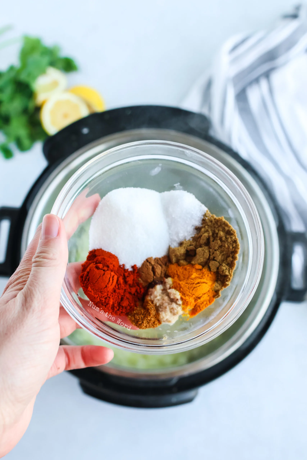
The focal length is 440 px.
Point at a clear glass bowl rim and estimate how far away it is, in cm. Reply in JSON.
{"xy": [198, 337], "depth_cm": 33.9}
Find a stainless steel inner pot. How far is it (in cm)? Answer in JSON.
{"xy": [269, 233], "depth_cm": 36.9}
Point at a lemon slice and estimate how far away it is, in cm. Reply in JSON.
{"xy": [62, 111], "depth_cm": 43.6}
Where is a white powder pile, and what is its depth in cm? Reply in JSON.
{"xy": [143, 223], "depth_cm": 34.0}
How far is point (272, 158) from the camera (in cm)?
43.4
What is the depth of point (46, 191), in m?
0.372
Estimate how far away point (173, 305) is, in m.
0.319
